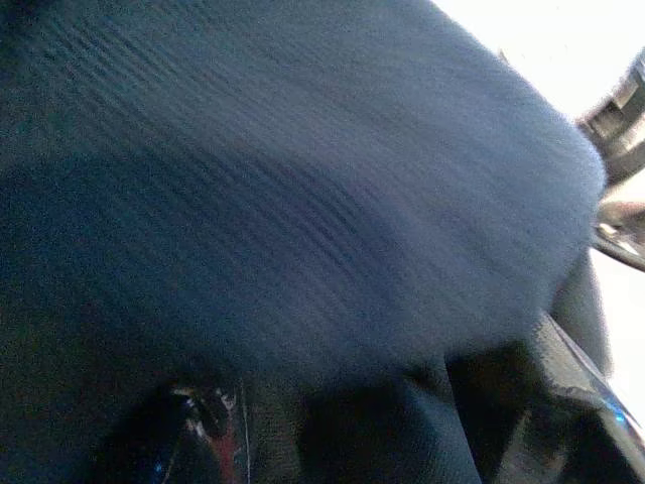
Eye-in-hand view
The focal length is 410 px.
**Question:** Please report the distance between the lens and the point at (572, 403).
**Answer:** Roughly 0.056 m.

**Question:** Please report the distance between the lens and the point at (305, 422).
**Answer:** Roughly 0.095 m.

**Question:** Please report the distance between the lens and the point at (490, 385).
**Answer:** Roughly 0.063 m.

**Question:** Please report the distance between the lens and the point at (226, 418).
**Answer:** Roughly 0.070 m.

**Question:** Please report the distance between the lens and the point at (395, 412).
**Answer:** Roughly 0.088 m.

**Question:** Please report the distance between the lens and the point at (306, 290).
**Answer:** Roughly 0.056 m.

